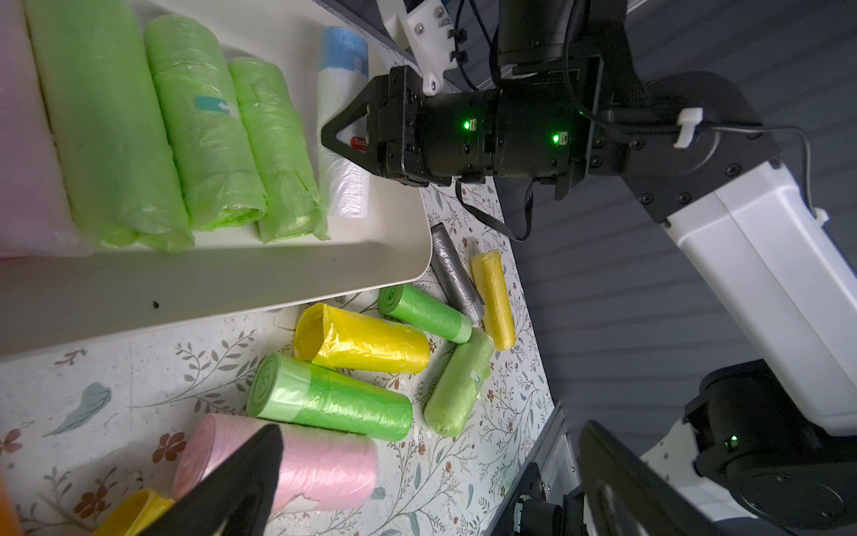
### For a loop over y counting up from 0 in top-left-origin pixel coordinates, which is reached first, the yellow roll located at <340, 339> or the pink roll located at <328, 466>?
The yellow roll

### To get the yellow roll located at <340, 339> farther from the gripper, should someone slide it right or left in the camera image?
Left

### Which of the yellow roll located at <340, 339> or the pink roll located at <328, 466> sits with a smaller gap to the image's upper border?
The yellow roll

